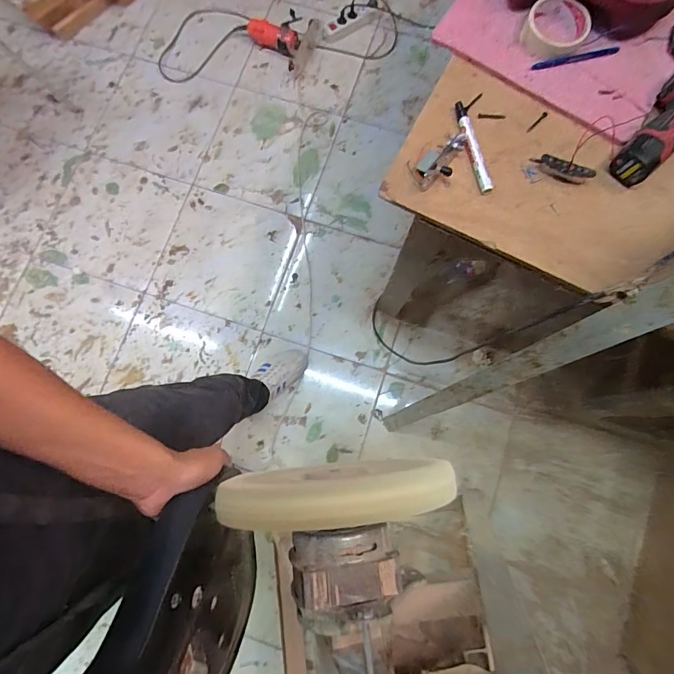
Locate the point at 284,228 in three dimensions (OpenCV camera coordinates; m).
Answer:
(-0.168, -0.348, 1.306)

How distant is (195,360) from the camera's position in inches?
49.42

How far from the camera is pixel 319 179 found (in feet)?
4.323

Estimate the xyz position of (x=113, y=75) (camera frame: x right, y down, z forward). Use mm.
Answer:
(-779, -911, 1415)

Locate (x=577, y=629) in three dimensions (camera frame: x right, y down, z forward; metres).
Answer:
(0.635, 0.772, 1.073)

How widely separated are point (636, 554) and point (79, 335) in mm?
1735

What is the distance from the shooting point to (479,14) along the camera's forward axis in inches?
23.79

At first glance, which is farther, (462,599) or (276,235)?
(276,235)

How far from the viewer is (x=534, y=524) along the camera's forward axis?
44.13 inches

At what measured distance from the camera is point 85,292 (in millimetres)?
1274

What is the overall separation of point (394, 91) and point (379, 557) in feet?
4.710

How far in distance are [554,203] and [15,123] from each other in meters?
1.685

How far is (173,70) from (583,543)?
6.382ft

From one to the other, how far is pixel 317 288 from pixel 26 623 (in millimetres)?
1039

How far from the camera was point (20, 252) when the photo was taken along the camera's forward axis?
4.266ft

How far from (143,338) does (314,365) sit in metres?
0.534

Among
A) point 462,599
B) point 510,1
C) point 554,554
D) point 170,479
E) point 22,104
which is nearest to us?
point 170,479

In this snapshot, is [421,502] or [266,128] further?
[266,128]

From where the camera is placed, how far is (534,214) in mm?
561

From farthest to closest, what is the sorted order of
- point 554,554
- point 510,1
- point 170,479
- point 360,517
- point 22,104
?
point 22,104 → point 554,554 → point 510,1 → point 170,479 → point 360,517

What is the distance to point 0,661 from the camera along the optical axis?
32.4 centimetres

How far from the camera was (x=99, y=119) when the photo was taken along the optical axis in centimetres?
134.8
